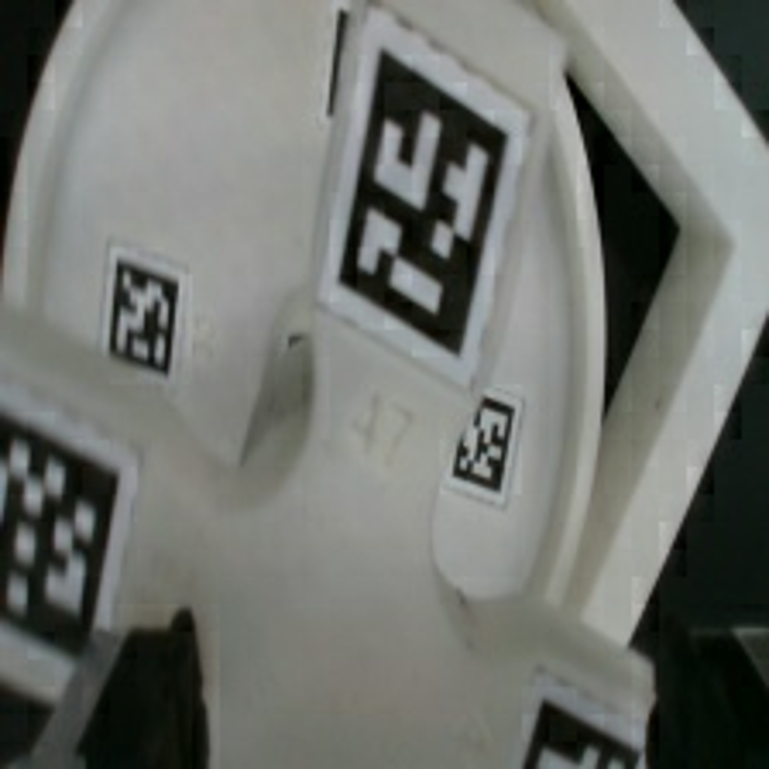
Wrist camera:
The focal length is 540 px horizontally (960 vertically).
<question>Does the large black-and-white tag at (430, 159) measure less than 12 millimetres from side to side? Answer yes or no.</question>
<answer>no</answer>
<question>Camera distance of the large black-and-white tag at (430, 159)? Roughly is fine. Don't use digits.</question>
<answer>seventy-eight millimetres</answer>
